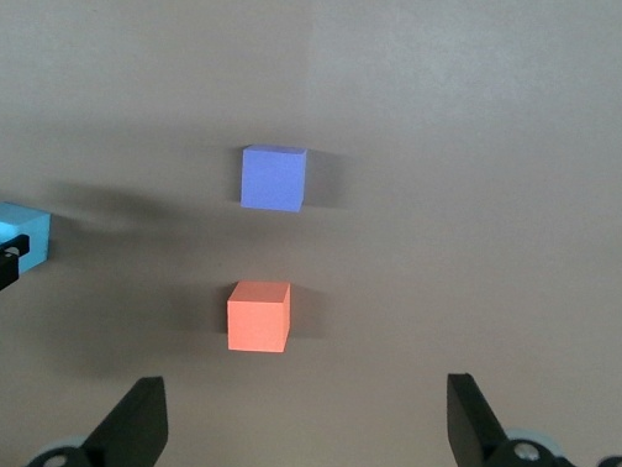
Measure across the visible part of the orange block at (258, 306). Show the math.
Actual size: about 7.8 cm
Endpoints: (258, 282), (258, 351)
Apparent size = 351 - 282 = 69 px
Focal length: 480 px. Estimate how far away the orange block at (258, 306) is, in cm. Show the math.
Distance from the camera = focal length * actual size / apparent size = 480 * 7.8 / 69 = 54.3 cm
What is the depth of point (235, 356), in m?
0.60
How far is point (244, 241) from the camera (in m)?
0.57
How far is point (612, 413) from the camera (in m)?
0.61
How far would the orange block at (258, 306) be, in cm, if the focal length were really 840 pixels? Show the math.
Distance from the camera = focal length * actual size / apparent size = 840 * 7.8 / 69 = 95.0 cm
